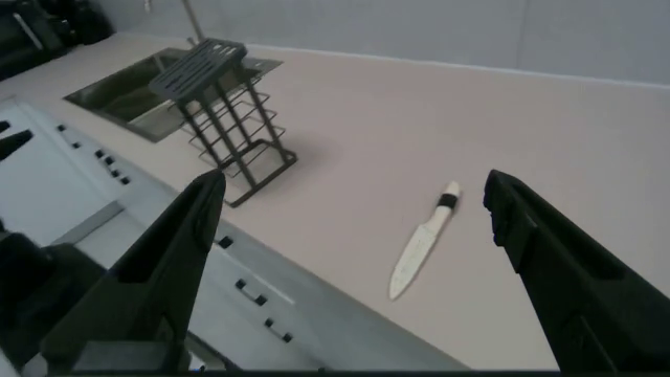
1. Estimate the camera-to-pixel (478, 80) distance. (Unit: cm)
59.6 cm
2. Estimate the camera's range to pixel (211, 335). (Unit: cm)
118.8 cm
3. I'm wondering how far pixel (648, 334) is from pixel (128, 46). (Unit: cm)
162.1 cm
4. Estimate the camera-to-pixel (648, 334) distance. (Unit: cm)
6.2 cm
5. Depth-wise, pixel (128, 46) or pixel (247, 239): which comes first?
pixel (247, 239)
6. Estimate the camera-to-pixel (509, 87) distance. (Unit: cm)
56.0 cm
